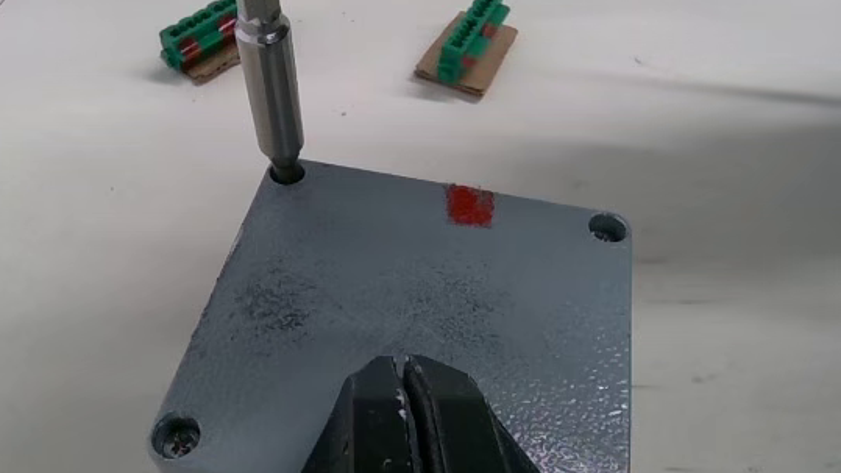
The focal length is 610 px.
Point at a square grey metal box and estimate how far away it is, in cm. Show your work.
Position in the image: (353, 266)
Endpoints: (185, 355), (630, 359)
Span in pixels = sqrt((630 - 185)^2 + (359 - 355)^2) = 445 px
Physical span: about 7.5 cm
Distance from the camera = focal length * physical span / span in pixels = 610 * 7.5 / 445 = 10.3 cm
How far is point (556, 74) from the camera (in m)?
0.223
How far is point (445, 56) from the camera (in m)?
0.209
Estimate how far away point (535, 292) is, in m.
0.110
